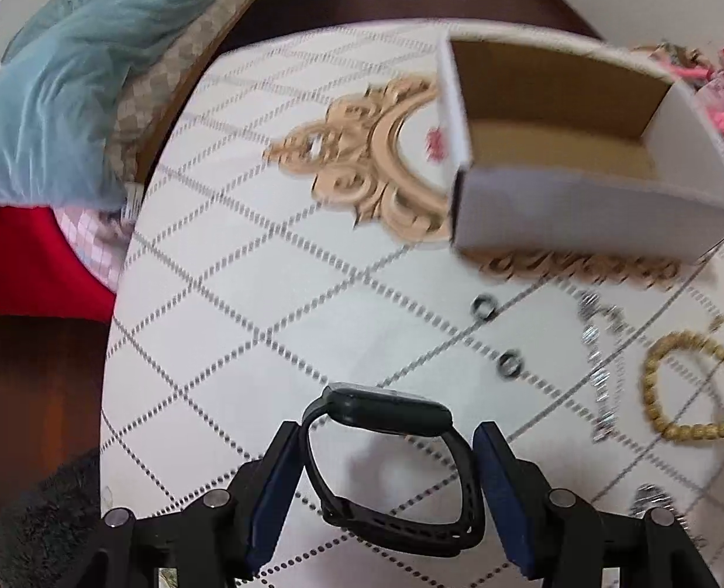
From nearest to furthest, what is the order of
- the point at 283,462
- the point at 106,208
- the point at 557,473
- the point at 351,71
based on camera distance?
the point at 283,462
the point at 557,473
the point at 351,71
the point at 106,208

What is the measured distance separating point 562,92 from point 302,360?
0.808ft

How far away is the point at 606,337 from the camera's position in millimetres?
164

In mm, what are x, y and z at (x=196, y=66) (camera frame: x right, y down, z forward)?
(-277, -384, 462)

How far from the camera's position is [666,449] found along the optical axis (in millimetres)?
133

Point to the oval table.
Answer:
(268, 317)

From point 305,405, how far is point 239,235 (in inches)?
4.60

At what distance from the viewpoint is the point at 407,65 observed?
0.270m

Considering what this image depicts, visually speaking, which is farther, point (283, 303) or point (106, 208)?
point (106, 208)

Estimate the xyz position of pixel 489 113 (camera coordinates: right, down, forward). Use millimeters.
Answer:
(89, -134, 227)

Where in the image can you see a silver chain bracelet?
(595, 357)

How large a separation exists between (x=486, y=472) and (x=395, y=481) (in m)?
0.072

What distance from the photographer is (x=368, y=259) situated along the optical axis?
0.659ft

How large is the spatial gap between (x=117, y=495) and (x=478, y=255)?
0.902 ft

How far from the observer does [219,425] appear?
178 mm

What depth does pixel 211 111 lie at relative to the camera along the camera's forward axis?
0.285 metres

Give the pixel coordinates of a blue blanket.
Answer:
(46, 101)

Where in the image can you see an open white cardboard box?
(578,165)

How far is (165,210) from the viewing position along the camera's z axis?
9.65 inches

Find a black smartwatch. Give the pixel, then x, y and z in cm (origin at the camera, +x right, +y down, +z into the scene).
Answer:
(391, 466), at (1.3, 8.3, 15.8)

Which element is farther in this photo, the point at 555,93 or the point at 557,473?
the point at 555,93

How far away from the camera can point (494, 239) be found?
181 mm
